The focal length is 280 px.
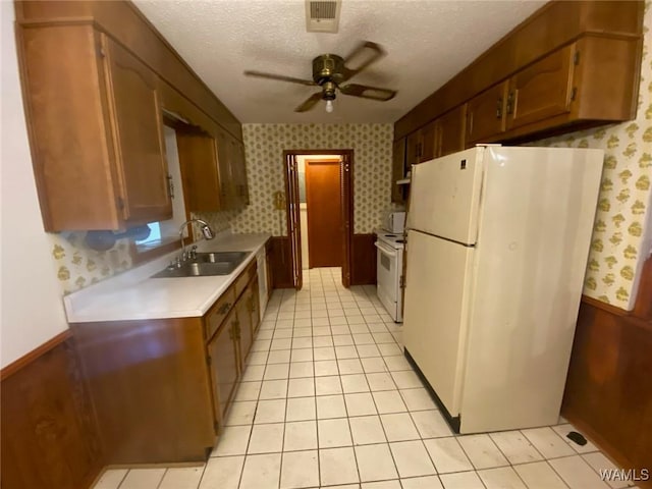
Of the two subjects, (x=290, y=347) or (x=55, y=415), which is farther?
(x=290, y=347)

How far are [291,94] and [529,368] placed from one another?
2.73 metres

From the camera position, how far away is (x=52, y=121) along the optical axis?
1153 mm

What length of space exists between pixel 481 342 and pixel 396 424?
739 millimetres

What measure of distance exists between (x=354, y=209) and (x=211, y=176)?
204 centimetres

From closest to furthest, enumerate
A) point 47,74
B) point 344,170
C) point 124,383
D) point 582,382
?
point 47,74 → point 124,383 → point 582,382 → point 344,170

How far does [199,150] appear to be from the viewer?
2557 mm

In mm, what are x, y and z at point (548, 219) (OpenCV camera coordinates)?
(1147, -129, 1458)

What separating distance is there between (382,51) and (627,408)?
241 cm

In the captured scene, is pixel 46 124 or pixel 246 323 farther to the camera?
pixel 246 323

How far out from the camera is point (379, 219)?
4105 millimetres

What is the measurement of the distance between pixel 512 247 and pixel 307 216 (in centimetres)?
397

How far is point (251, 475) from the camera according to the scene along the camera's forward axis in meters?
1.47

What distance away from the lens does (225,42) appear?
65.5 inches

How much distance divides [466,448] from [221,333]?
153cm

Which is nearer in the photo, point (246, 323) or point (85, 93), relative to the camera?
point (85, 93)

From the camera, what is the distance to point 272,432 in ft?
5.66

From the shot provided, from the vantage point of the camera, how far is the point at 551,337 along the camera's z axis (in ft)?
5.24

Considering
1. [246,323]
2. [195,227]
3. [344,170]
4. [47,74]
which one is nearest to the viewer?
[47,74]

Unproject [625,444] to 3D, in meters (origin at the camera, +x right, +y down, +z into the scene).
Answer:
(1.54, 1.03, 1.45)

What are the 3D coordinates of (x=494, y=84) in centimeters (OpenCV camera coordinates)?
(110, -105, 184)

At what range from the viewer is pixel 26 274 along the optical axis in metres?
1.13

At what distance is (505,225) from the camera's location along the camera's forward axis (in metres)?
1.44
